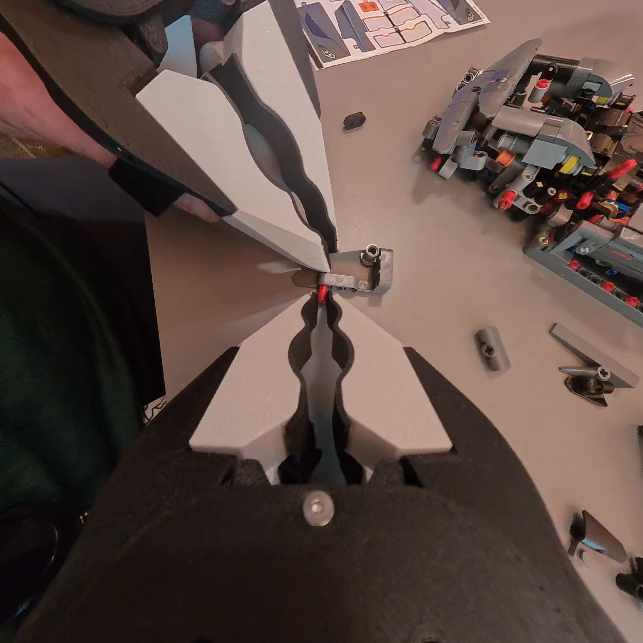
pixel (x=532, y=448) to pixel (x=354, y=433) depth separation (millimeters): 76
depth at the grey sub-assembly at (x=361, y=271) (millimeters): 161
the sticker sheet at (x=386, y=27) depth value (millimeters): 217
